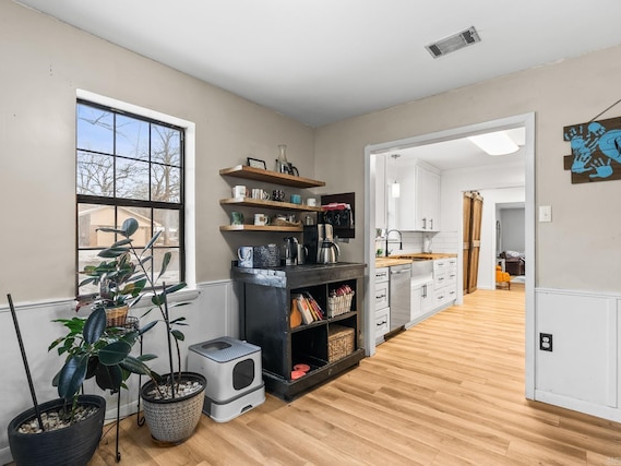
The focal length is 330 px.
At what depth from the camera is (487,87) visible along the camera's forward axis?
9.41 ft

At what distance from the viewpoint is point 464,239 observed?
22.4 ft

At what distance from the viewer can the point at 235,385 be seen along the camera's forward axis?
2.36 meters

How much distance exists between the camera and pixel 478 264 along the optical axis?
25.3 ft

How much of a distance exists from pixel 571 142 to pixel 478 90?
2.74 ft

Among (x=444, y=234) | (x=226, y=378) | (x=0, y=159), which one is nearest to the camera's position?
(x=0, y=159)

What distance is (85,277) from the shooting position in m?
2.23

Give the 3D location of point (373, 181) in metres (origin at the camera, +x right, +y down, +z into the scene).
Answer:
(0.67, -0.55, 3.60)

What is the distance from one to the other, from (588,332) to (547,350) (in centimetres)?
30

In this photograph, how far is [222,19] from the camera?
203 cm

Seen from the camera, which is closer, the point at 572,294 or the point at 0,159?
the point at 0,159

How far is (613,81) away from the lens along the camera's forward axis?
7.83ft

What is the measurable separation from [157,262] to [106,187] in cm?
66

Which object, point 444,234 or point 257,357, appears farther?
point 444,234

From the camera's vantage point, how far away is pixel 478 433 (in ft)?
7.13

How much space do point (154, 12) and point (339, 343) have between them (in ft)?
9.39

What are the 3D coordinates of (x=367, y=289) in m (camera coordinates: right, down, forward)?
(0.60, 0.60, 3.58)

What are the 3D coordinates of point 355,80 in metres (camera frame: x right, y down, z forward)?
(0.37, -1.29, 2.84)

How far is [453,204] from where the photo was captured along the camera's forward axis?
21.6 ft

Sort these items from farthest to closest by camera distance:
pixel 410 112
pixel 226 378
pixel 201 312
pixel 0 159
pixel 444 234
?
pixel 444 234
pixel 410 112
pixel 201 312
pixel 226 378
pixel 0 159

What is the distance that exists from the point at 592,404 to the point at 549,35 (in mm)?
2549

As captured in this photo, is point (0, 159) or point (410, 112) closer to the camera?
point (0, 159)

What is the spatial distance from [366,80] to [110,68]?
1938 mm
